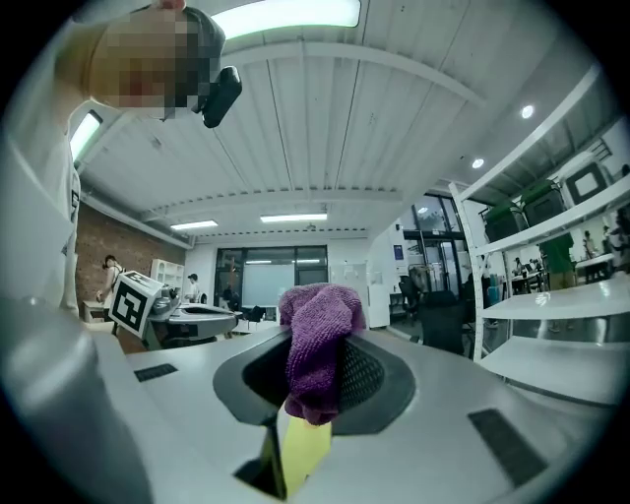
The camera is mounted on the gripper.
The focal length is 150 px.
Could you check which is nearer to the camera, the surface at (308, 277) or the cloth near (320, 347)? the cloth near (320, 347)
In this picture, how far from the camera is the surface at (346, 277) (meters)? 3.57 m
The surface at (273, 132) is how far from the camera (meters)? 1.36 m
Can you see whether the surface at (300, 343) or the surface at (366, 287) is farther from the camera? the surface at (366, 287)
how far away is the surface at (421, 189) from the camera in this shot
In meters, please. 1.91 m
what is distance of the surface at (358, 229) to the camera
In meters, please. 4.22 m
